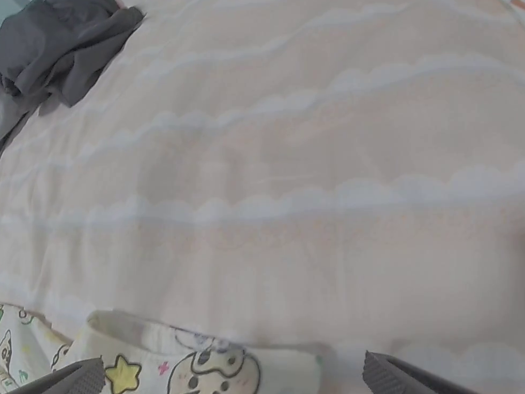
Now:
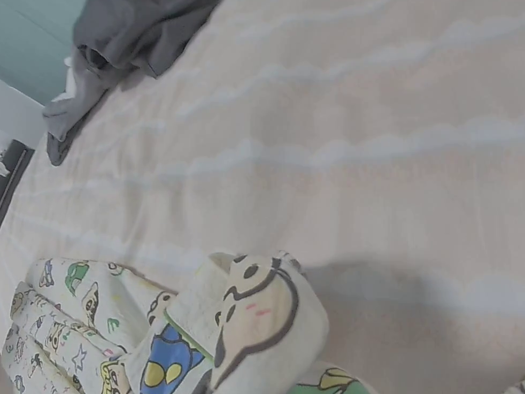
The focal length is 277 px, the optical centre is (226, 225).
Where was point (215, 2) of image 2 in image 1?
[131, 29]
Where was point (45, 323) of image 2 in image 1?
out of view
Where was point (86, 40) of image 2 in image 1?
[0, 67]
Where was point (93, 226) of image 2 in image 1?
[7, 267]
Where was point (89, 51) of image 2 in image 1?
[3, 78]
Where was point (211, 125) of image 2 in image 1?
[108, 172]
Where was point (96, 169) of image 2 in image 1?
[11, 203]
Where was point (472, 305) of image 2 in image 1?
[329, 371]
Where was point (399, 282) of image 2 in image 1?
[262, 347]
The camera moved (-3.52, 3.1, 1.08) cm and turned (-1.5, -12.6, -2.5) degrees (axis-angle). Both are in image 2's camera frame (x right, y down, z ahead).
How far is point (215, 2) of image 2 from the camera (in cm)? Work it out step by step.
Match in image 1: (131, 29)
Lens distortion: too large to triangulate
Depth by eye ≈ 35.6 cm
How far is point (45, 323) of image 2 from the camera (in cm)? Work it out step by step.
Match in image 1: out of view, so can't triangulate
Depth by eye ≈ 27.7 cm
